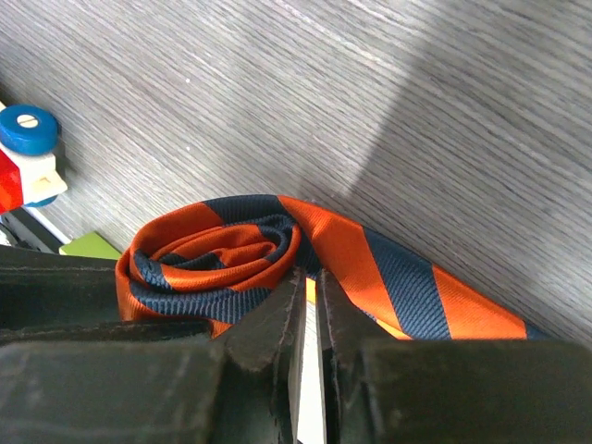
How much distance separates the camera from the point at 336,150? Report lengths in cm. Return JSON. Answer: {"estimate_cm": 13.3}
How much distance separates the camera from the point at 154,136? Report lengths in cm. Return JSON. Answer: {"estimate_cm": 18.6}
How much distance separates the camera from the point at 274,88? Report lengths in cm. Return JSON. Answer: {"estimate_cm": 13.6}
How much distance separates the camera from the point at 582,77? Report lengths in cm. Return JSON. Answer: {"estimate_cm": 8.6}
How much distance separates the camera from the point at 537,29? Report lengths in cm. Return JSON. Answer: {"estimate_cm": 8.7}
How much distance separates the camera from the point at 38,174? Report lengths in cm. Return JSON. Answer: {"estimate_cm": 23.1}
